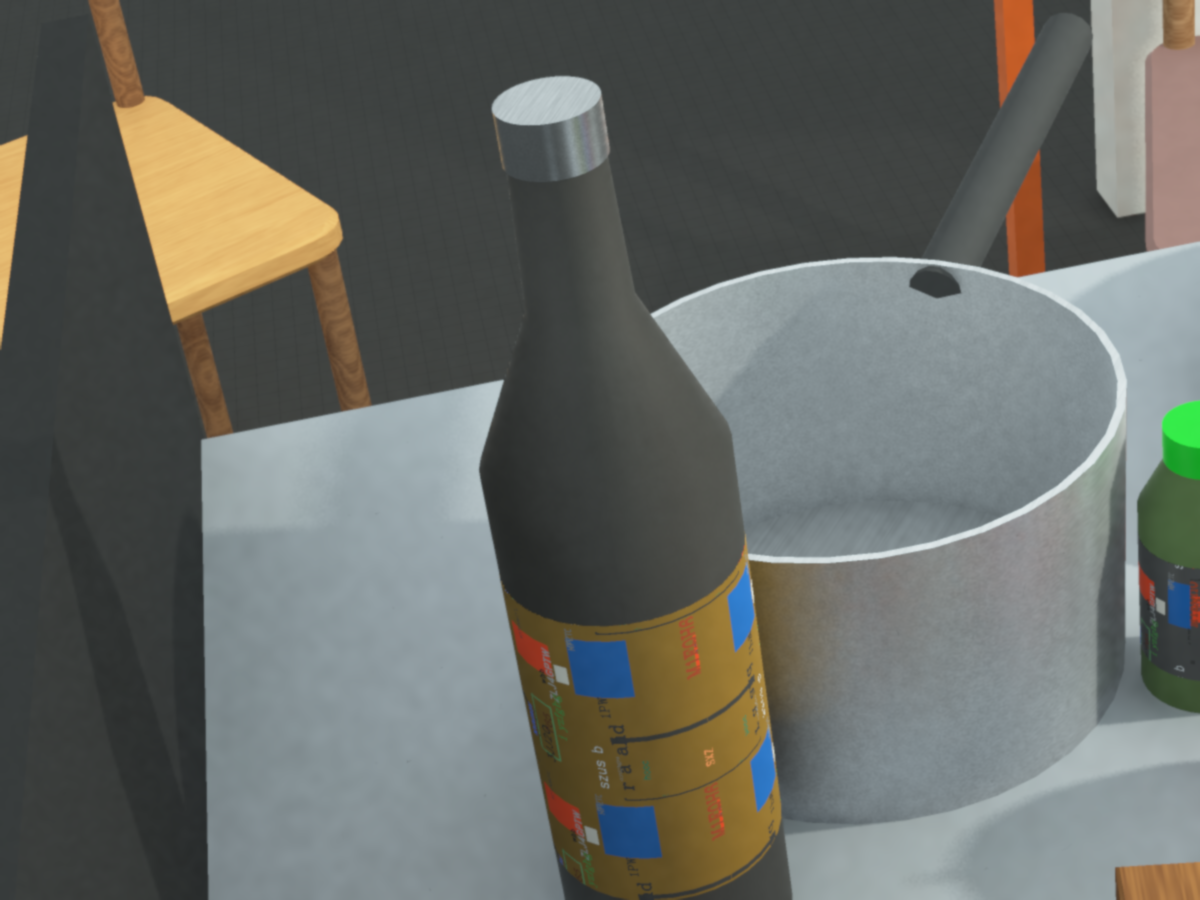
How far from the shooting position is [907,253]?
285.7 cm

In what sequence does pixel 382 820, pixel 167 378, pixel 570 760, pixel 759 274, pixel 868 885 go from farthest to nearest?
pixel 167 378 > pixel 759 274 > pixel 382 820 > pixel 868 885 > pixel 570 760

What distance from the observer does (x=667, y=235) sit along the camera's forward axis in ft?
9.773

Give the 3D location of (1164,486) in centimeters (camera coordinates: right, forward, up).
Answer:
(19.4, 83.3, -1.3)

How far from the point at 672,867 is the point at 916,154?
2391 mm

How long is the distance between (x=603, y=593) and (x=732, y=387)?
0.273m

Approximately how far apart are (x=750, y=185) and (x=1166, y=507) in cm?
225.6

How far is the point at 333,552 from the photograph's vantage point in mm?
1029

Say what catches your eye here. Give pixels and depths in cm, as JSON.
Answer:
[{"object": "bottle", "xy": [622, 550], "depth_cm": 69.4}]

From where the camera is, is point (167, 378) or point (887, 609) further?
point (167, 378)

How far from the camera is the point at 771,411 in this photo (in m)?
0.973

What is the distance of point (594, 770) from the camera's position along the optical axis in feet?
2.438

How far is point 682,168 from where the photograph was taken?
10.256 ft

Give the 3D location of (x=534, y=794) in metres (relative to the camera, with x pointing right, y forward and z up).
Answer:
(-0.024, 0.880, -0.125)

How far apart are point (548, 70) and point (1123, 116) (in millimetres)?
958

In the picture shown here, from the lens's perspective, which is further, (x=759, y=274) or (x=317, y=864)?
(x=759, y=274)

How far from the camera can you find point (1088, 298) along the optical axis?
3.663 ft

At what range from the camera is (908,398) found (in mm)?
968
